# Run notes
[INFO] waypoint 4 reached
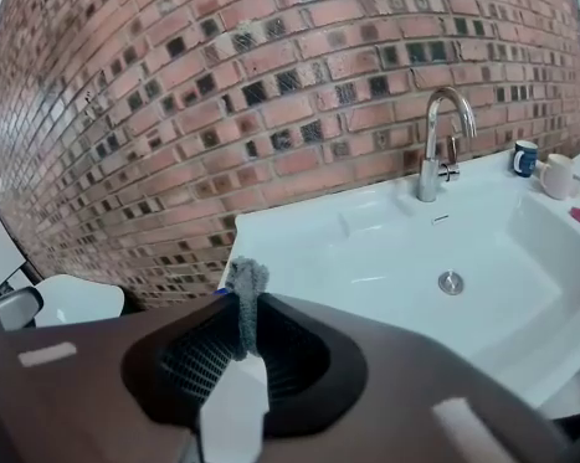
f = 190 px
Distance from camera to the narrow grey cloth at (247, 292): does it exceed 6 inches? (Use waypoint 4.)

No.

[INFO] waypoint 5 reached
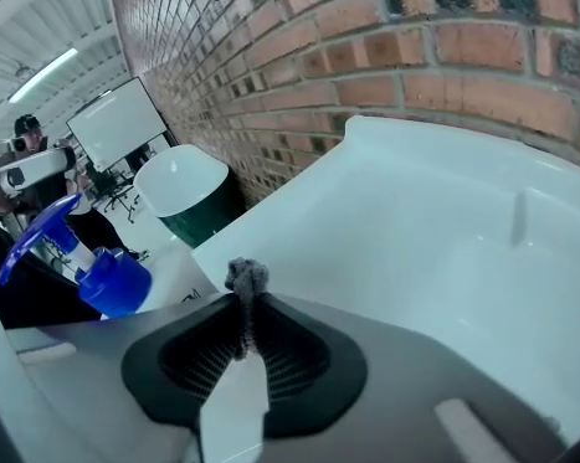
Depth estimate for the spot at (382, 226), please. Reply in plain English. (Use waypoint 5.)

From the lens, the spot at (382, 226) is about 8.6 inches away.

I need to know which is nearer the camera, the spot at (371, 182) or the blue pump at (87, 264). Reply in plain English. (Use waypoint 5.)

Looking at the spot at (371, 182) and the blue pump at (87, 264), the camera sits closer to the blue pump at (87, 264).

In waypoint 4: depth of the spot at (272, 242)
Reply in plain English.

The spot at (272, 242) is at a depth of 18.5 inches.

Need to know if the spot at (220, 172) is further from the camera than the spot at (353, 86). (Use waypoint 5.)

Yes.

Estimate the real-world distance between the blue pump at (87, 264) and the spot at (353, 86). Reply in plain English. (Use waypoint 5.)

The straight-line distance between the blue pump at (87, 264) and the spot at (353, 86) is 15.2 inches.

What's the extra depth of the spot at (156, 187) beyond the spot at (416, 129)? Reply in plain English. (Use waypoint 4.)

The extra depth of the spot at (156, 187) over the spot at (416, 129) is 3.3 inches.

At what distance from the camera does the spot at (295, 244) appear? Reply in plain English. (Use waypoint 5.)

The distance from the camera to the spot at (295, 244) is 8.6 inches.

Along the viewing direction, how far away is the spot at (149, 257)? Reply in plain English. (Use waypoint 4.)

From the lens, the spot at (149, 257) is about 25.5 inches away.

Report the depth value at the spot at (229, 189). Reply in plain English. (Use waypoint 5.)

The distance between the lens and the spot at (229, 189) is 42.5 inches.

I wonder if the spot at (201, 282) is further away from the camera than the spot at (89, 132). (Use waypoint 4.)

Yes.

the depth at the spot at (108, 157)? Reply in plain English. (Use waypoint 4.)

Judging by eye, the spot at (108, 157) is 15.3 inches from the camera.

